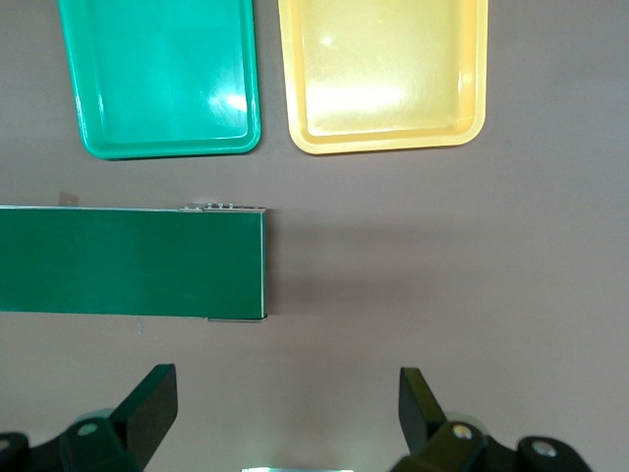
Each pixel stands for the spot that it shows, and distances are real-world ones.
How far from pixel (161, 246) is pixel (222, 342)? My estimate is 19.7 centimeters.
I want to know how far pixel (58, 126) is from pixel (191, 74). They're about 21.2 centimeters apart.
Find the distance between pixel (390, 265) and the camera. Somewhere near 58.2 centimeters.
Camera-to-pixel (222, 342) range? About 61.4 centimeters.
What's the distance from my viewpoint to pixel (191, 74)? I'd estimate 52.9 centimeters.
